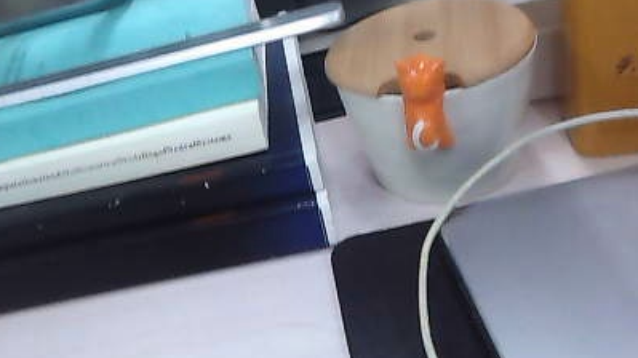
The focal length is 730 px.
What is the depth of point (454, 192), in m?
0.380
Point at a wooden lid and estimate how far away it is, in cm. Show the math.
Pixel: (480, 35)
Edge pixels: (328, 54), (534, 33)
Apparent size = sqrt((534 - 328)^2 + (54 - 33)^2) = 207 px
Real size: about 10.3 cm
Depth = focal length * real size / apparent size = 730 * 10.3 / 207 = 36.3 cm
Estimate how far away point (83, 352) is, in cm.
36.6
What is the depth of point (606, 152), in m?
0.384
